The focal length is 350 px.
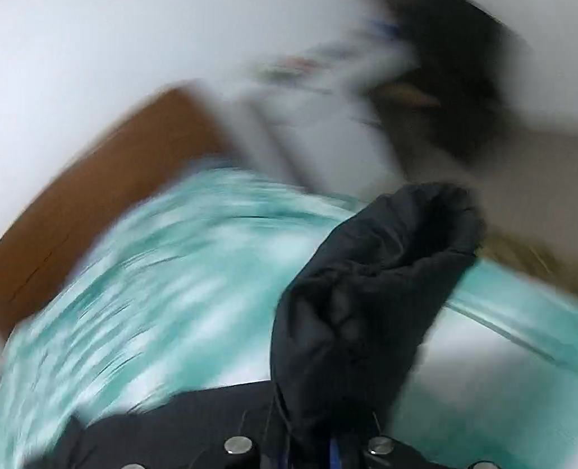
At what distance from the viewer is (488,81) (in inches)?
56.07

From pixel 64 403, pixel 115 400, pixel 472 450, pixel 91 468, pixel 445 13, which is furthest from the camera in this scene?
pixel 445 13

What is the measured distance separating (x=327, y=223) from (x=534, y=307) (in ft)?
1.34

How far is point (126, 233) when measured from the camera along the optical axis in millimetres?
1338

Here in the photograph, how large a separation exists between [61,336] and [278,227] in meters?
1.10

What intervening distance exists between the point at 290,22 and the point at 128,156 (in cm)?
118.5

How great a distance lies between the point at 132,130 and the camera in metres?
1.58

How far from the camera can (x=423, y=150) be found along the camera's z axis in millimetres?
2001

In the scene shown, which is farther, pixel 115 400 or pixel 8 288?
pixel 8 288

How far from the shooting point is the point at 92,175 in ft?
5.06

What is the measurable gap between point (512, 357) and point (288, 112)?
4.638 feet

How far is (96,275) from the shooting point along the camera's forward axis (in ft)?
4.16

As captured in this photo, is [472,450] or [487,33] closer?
[472,450]

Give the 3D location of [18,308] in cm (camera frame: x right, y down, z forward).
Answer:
(-151.6, 34.1, 145.9)

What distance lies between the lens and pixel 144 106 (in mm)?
1585

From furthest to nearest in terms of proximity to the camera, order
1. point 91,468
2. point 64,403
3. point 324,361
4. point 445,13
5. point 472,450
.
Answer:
point 445,13
point 64,403
point 91,468
point 472,450
point 324,361

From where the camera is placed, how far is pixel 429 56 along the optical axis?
4.166ft

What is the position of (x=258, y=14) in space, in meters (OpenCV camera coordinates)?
(-0.185, -1.287, 1.712)

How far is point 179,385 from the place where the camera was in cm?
44.7

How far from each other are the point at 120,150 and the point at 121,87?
1.209 ft

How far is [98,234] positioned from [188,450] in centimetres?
157.4

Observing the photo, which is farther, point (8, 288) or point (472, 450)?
point (8, 288)

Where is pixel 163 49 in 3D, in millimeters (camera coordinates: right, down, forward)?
(-680, -1028, 1599)
